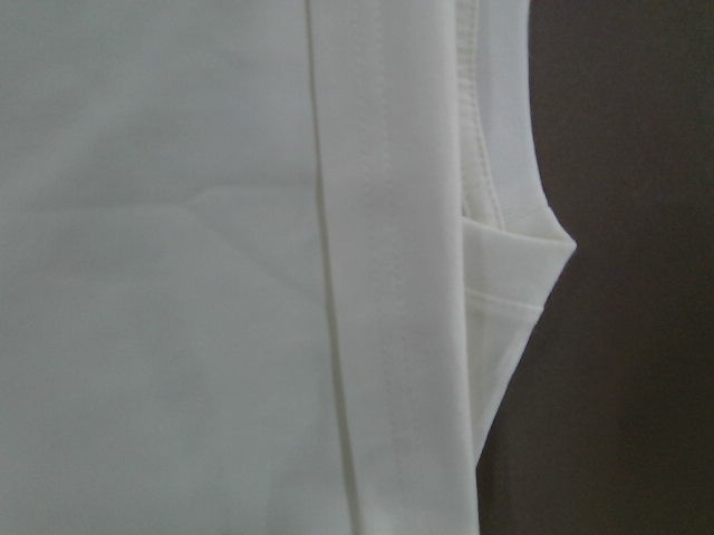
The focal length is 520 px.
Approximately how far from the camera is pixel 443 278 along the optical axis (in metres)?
0.159

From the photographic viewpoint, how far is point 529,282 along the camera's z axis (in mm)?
164

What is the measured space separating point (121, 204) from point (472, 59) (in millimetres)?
109

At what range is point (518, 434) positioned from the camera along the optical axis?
16.7cm

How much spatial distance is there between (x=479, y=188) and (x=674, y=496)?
0.423 feet

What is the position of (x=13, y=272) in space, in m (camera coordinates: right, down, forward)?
(-0.093, 0.002, 0.139)

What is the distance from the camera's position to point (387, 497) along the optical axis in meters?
0.159

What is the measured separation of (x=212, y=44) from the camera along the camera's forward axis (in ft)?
0.462

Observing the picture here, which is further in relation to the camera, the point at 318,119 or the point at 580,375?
the point at 580,375

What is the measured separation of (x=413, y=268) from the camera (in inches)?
6.21

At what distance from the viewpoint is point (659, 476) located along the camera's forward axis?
177 mm

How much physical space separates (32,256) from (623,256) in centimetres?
17.8

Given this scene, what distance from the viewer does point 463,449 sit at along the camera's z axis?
16.2cm

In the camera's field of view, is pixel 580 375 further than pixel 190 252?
Yes

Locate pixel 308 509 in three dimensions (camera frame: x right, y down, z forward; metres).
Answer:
(-0.015, 0.074, 0.156)

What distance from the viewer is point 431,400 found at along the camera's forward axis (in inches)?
6.31

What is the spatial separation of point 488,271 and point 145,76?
0.114 metres

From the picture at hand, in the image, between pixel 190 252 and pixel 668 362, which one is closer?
pixel 190 252

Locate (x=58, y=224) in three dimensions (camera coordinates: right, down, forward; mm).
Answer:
(-82, -11, 140)

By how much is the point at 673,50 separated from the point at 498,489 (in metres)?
0.155

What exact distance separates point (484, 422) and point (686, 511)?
0.084m
